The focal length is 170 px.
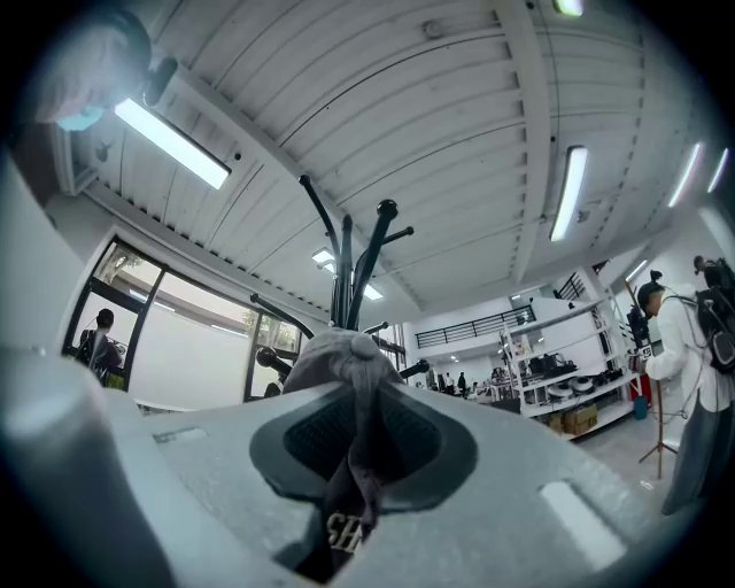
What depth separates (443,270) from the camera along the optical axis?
8.198ft

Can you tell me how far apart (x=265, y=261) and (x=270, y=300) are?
0.792 metres

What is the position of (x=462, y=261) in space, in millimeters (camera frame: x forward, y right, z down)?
(2305, 1294, -512)

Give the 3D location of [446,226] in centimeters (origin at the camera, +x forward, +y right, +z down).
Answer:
(178.7, 83.1, -78.9)

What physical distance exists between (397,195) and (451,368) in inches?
226.17

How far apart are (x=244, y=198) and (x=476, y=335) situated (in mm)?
6287

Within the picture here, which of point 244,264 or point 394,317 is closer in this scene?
point 244,264

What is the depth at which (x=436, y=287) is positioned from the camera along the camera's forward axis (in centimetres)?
293.3

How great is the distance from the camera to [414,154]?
3.696 ft

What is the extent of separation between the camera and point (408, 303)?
3.100 metres

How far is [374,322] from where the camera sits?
12.613 feet

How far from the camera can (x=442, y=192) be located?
1.419 metres

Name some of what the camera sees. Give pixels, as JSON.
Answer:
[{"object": "cap", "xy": [338, 357]}]

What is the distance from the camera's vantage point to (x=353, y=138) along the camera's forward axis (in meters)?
1.014

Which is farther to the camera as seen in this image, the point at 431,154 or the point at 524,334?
the point at 524,334

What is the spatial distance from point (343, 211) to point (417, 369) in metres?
1.682

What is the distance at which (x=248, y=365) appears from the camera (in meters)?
2.259

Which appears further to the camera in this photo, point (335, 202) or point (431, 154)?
point (335, 202)
